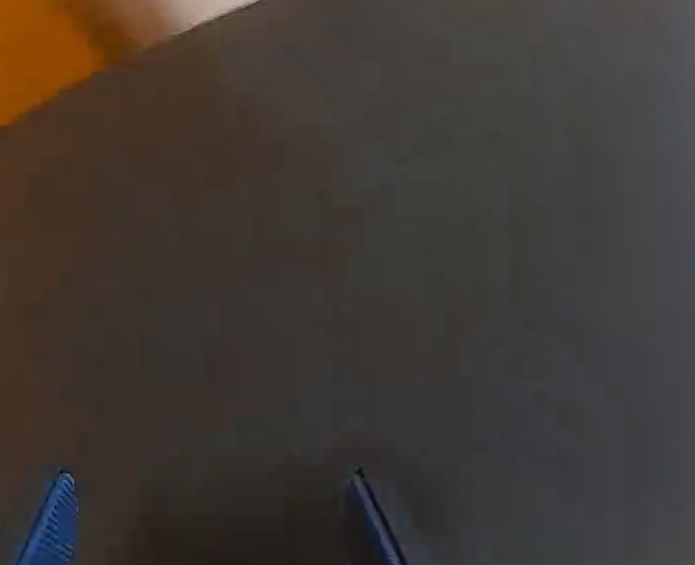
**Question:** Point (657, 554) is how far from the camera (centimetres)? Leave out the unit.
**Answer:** 13.4

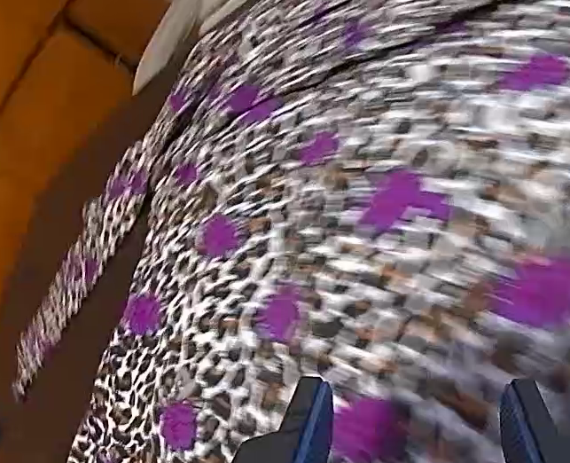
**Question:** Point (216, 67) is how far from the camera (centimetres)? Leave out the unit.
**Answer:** 47.1

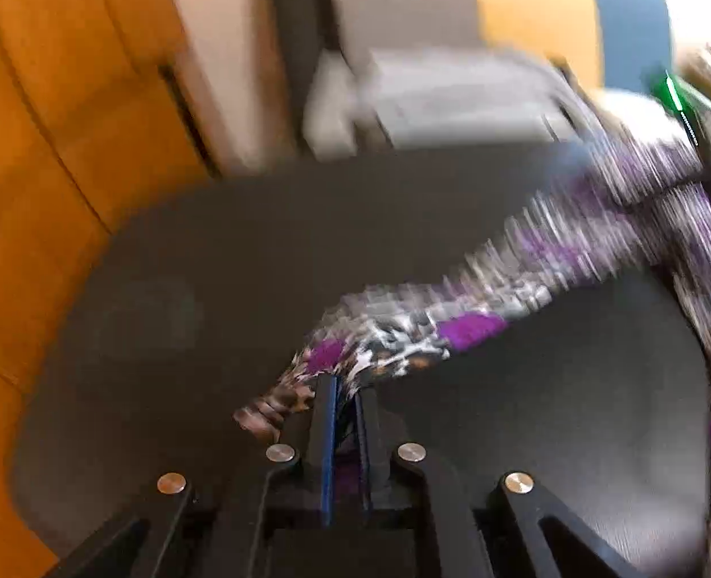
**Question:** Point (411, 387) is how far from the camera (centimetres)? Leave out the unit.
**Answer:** 23.5

